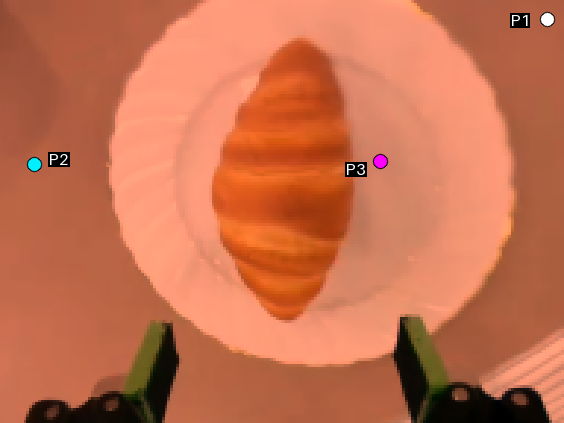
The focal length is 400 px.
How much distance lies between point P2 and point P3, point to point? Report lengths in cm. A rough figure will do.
Approx. 22 centimeters.
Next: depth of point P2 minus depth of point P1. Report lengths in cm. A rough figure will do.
Approx. 7 centimeters.
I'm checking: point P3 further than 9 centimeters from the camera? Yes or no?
Yes.
